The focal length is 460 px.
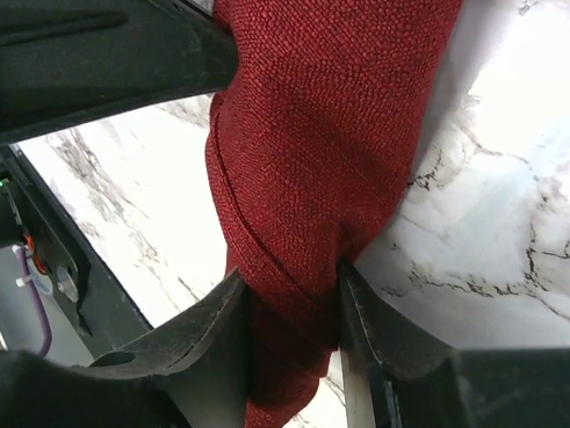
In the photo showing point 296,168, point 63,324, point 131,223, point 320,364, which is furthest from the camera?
point 63,324

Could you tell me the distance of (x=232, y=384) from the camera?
10.6 cm

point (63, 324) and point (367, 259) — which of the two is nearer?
point (367, 259)

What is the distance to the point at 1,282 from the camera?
0.554m

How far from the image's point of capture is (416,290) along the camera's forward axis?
133mm

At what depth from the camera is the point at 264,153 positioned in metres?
0.109

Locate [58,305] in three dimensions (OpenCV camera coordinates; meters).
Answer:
(-0.203, 0.082, 0.421)

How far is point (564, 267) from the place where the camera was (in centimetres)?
10.0

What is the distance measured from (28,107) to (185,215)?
0.321ft

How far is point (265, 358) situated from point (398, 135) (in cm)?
7.1

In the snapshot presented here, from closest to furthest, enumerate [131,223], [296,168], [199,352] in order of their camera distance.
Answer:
[199,352]
[296,168]
[131,223]

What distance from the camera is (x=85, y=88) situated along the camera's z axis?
124mm

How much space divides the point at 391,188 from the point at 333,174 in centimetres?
1.9

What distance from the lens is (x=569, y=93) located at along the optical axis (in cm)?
8.8

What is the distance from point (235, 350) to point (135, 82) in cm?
7.5

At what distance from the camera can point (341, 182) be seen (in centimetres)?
11.0

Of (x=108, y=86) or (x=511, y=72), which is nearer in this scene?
(x=511, y=72)

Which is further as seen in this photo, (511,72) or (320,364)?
(320,364)

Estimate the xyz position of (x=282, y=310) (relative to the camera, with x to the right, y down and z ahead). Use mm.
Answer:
(0, 26, 123)

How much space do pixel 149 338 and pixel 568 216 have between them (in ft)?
0.300

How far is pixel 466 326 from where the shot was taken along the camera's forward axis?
0.125m

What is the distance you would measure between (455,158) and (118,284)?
25.9 cm

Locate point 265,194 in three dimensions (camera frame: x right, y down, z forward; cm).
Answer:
(-0.5, -0.5, 11.3)
